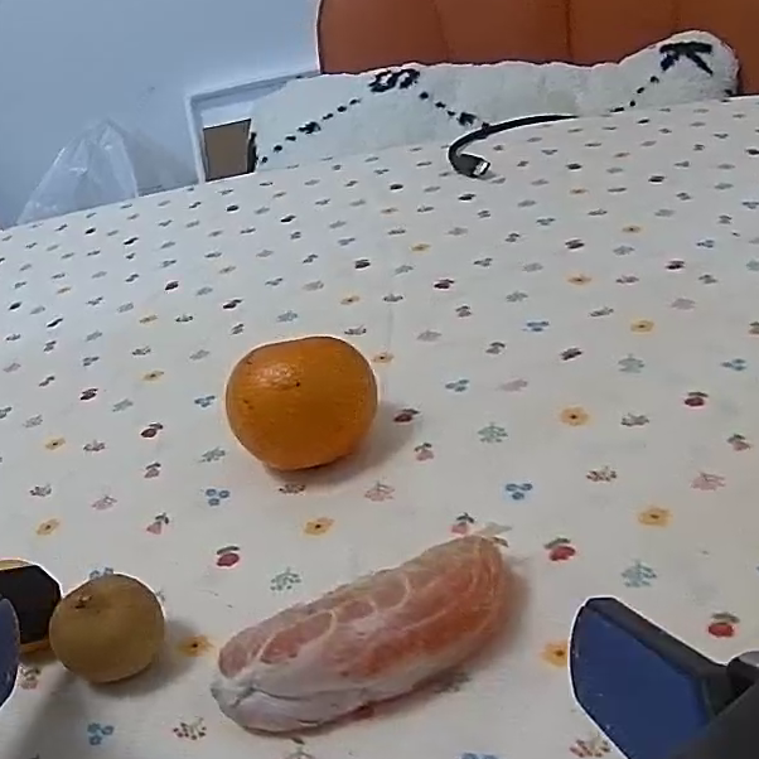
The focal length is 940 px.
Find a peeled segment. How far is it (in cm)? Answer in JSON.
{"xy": [367, 648], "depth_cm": 18.7}
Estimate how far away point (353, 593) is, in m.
0.202
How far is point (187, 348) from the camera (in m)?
0.366
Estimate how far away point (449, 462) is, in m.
0.261
